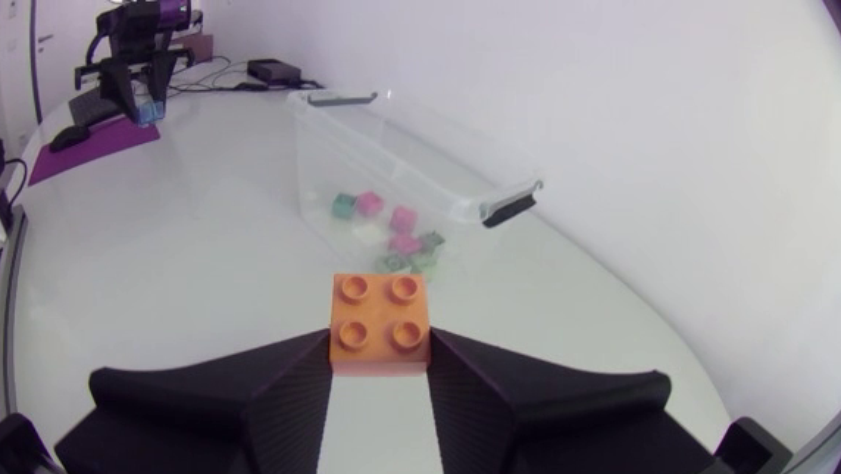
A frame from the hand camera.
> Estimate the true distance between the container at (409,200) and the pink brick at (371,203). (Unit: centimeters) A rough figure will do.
It comes to 6 centimeters.
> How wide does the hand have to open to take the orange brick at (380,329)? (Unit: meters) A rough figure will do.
The orange brick at (380,329): about 0.03 meters.
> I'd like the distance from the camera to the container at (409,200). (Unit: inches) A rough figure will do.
The depth is 11 inches.
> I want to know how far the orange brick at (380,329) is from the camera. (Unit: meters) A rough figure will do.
The camera is 0.10 meters from the orange brick at (380,329).
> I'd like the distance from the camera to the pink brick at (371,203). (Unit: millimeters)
Maybe 326 millimeters.
